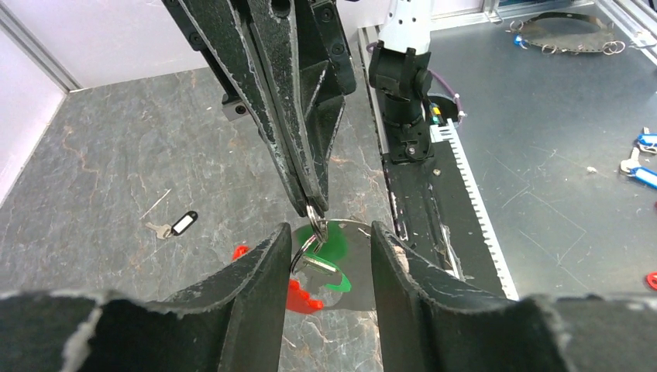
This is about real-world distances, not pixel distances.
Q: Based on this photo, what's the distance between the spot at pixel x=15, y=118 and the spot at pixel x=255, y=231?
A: 61.2 cm
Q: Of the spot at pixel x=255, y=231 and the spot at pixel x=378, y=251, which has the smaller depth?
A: the spot at pixel x=378, y=251
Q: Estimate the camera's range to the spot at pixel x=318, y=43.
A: 16.1 cm
